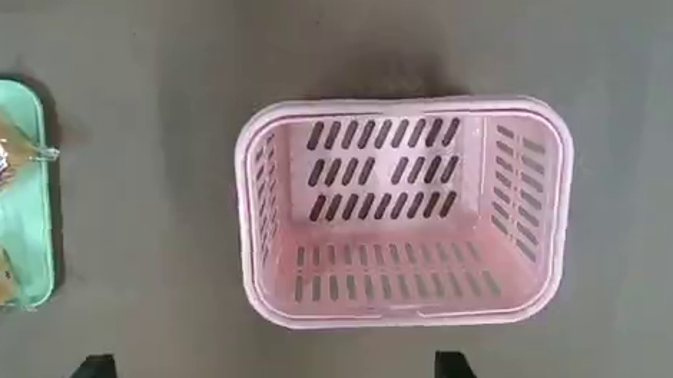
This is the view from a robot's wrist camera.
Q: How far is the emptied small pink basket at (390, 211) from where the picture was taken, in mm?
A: ~619 millimetres
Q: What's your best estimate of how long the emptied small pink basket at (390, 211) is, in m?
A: ~0.272 metres
